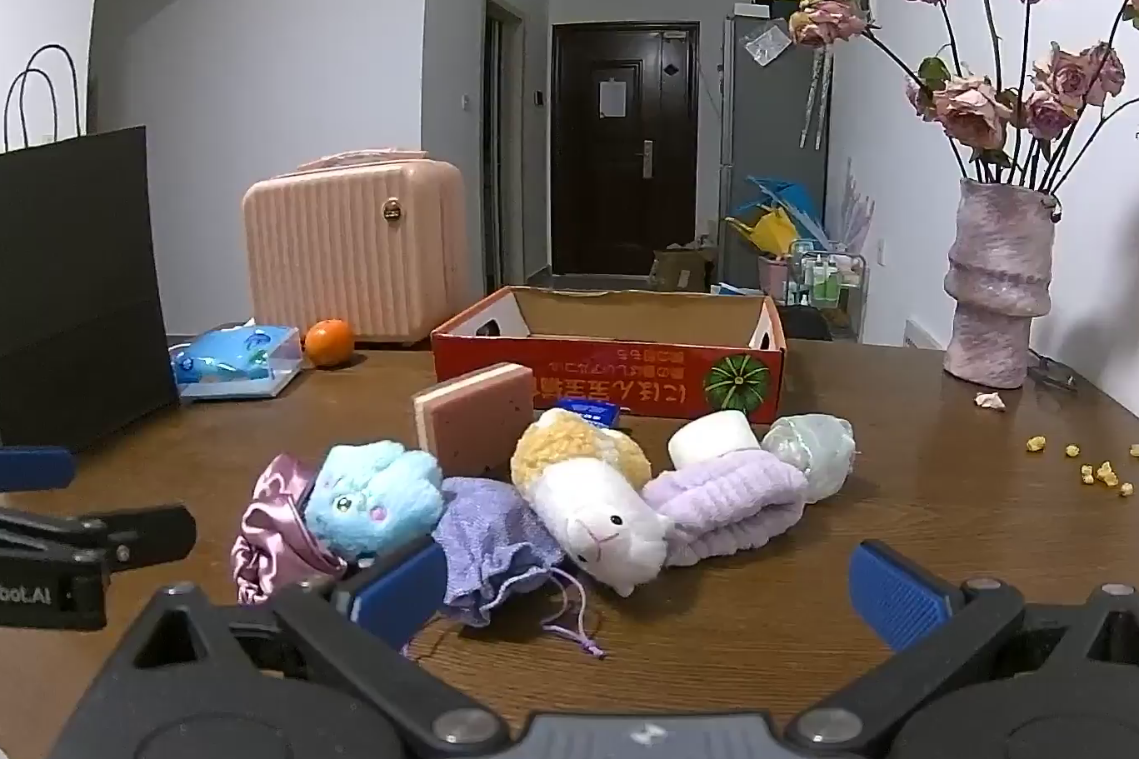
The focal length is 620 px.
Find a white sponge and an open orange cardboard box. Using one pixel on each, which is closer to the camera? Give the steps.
White sponge: pixel (712, 439), depth ~ 40.6 cm
Open orange cardboard box: pixel (608, 347), depth ~ 54.0 cm
Comparison: 40.6 < 54.0
Closer to the camera: white sponge
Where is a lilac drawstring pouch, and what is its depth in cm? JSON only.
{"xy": [492, 547], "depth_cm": 31.9}
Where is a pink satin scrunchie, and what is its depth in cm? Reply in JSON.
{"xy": [271, 539], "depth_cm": 28.7}
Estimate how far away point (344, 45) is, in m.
2.486
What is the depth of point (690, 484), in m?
0.369
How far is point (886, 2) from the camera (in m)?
1.683
